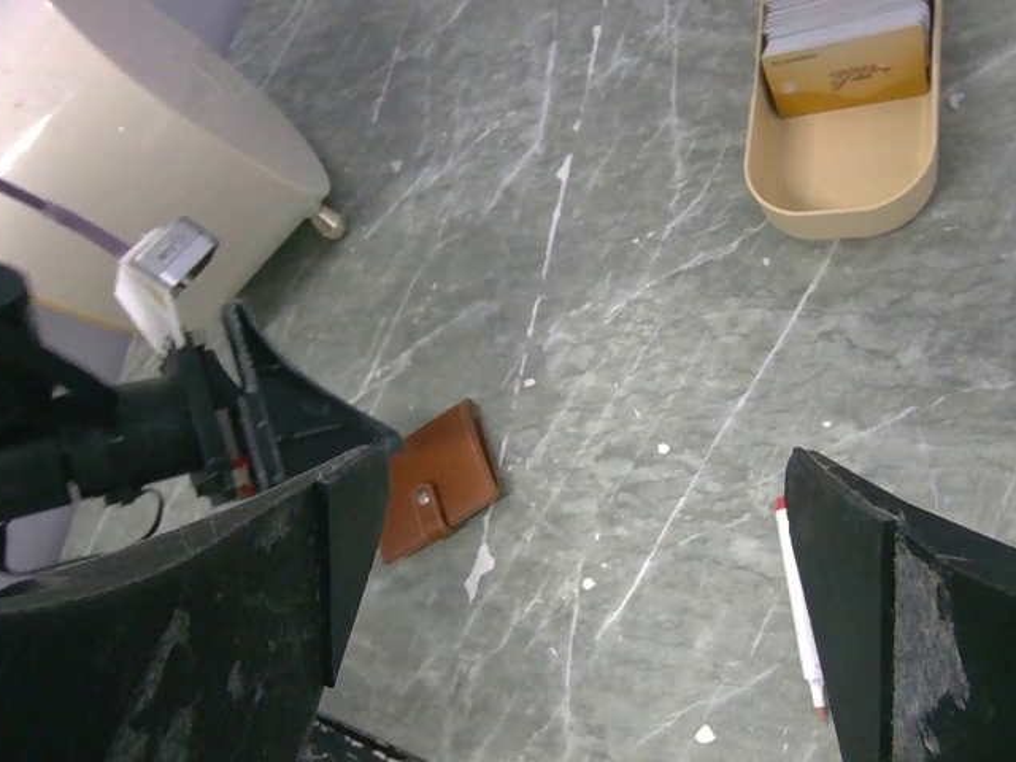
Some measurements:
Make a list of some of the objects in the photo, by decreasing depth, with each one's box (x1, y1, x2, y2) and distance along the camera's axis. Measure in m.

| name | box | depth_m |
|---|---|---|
| brown leather wallet | [379, 398, 500, 564] | 0.471 |
| beige plastic tray | [745, 0, 943, 240] | 0.407 |

